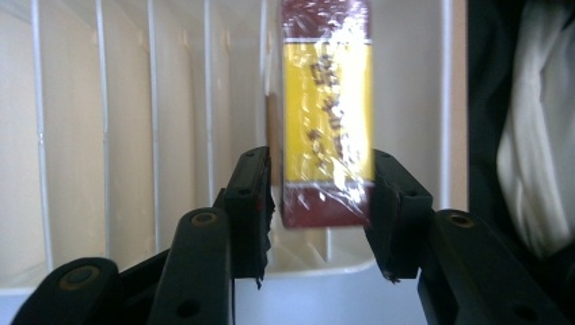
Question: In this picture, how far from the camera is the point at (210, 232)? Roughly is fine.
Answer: approx. 7cm

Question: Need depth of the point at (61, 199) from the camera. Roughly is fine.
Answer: approx. 14cm

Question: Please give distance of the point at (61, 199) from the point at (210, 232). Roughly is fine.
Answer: approx. 11cm

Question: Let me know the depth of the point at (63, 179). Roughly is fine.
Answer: approx. 14cm

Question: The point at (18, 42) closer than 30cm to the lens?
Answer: yes

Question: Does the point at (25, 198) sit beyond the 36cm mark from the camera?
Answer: no

